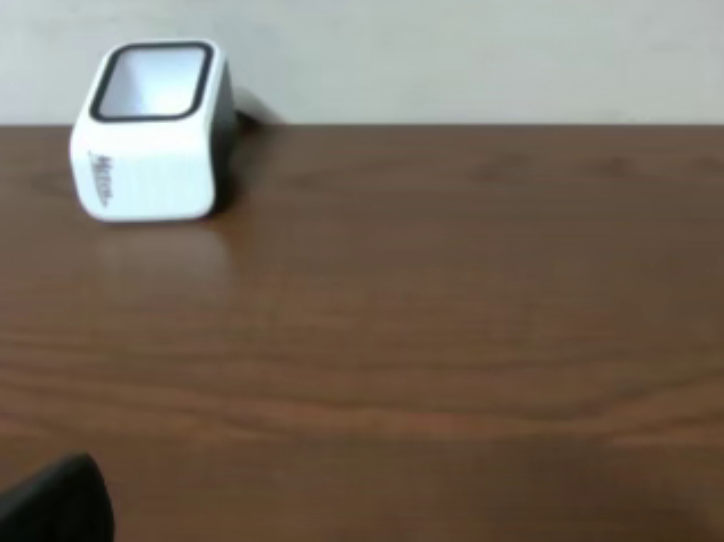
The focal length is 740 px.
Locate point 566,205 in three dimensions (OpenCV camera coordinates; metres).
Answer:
(0.136, -0.044, 0.475)

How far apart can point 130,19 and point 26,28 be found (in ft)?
0.285

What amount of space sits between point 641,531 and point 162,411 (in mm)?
214

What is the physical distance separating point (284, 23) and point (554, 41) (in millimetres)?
210

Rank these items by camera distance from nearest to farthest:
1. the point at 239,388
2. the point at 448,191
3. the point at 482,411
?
1. the point at 482,411
2. the point at 239,388
3. the point at 448,191

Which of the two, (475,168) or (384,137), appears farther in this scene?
(384,137)

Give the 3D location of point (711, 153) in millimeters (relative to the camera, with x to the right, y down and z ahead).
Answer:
(263, -89, 523)

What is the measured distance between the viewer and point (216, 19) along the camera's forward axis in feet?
1.909

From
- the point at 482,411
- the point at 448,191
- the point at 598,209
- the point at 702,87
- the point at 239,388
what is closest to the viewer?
the point at 482,411

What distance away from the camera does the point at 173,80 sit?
0.504 m

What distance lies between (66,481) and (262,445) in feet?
0.785

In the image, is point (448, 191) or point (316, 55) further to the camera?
point (316, 55)

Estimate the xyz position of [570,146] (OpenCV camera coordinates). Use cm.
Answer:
(16.1, -9.6, 54.8)

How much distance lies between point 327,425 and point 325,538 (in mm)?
58

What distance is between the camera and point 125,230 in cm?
49.5

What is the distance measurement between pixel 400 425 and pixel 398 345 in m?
0.054

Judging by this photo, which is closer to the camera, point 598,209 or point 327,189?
point 598,209

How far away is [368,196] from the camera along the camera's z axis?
1.662ft

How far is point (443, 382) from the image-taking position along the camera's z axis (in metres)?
0.348

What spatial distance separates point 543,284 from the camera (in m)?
0.404

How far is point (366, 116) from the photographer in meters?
0.609

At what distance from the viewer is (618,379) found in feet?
1.099

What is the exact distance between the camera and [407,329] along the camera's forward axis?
1.253ft
